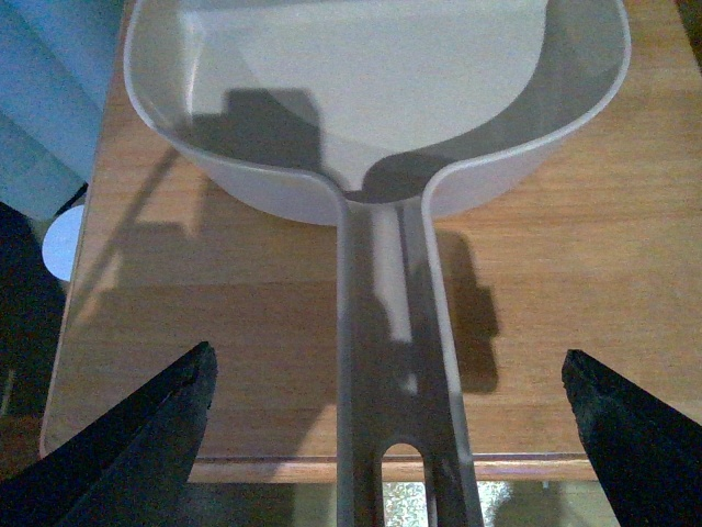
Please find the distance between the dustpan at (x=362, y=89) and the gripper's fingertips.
0.178 m.

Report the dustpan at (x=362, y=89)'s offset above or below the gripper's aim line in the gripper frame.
Up: 0.036 m.

